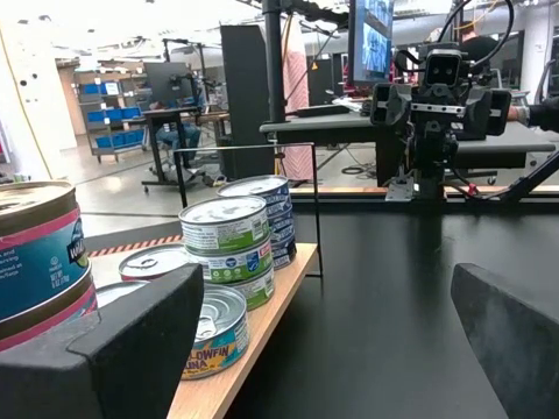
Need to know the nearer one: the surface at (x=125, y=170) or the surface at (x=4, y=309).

surface at (x=4, y=309)

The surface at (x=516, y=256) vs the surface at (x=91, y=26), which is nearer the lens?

surface at (x=516, y=256)

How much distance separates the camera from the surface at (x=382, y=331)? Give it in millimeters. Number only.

385

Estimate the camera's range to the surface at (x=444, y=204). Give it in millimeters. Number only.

711

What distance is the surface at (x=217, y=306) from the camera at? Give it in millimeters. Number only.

324

